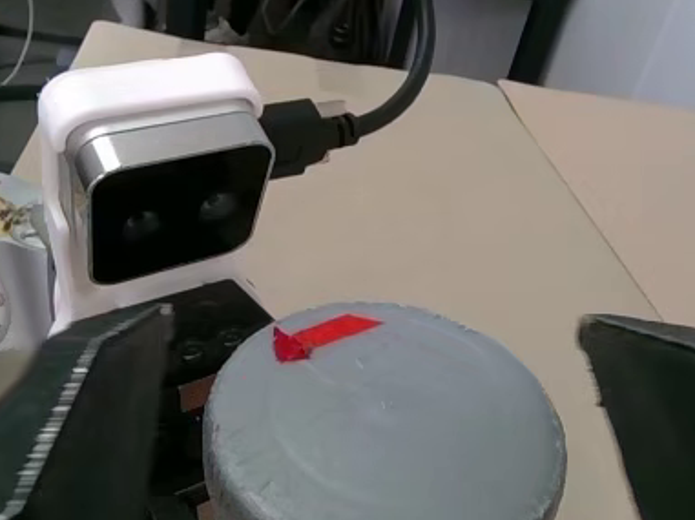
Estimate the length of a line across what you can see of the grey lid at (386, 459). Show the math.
True size ≈ 4.8 cm
Opposite edges: (207, 459), (564, 459)
Size in pixels = 564 − 207 = 357 px
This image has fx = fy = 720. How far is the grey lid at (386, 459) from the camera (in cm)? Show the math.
Distance from the camera = focal length × true size ÷ size in pixels = 720 × 4.8 ÷ 357 = 9.7 cm
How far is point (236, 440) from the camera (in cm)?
9.2
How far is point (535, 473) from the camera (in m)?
0.09
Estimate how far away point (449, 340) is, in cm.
11.1
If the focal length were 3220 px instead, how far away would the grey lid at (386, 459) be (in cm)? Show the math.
Distance from the camera = focal length × true size ÷ size in pixels = 3220 × 4.8 ÷ 357 = 43.3 cm
